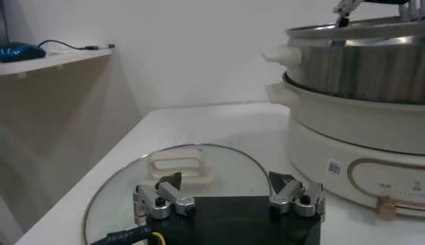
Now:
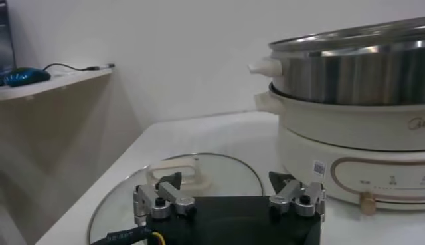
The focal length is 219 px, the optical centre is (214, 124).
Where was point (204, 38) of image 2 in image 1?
[211, 22]
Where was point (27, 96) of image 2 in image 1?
[19, 74]
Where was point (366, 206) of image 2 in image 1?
[385, 210]
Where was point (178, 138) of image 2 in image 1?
[180, 127]
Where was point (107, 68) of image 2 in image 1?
[106, 48]
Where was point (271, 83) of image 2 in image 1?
[285, 73]
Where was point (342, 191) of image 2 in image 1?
[358, 193]
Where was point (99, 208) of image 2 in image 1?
[96, 197]
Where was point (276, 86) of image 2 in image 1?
[291, 76]
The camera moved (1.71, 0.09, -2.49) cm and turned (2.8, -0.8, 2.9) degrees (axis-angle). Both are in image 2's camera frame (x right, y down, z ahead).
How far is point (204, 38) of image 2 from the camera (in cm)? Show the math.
Same point in image 1: (211, 22)
Lens distortion: small
Corrected for the turn = (211, 22) rotated by (-2.8, 0.8, -2.9) degrees = (209, 35)
Shift in x = 209 − 204 = 5 px, too small to triangulate
Depth ≈ 65.9 cm
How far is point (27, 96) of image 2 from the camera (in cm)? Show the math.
Same point in image 1: (19, 74)
Lens distortion: small
Corrected for the turn = (19, 74) rotated by (-2.8, 0.8, -2.9) degrees = (24, 95)
Shift in x = 24 − 27 = -3 px, too small to triangulate
Depth ≈ 44.4 cm
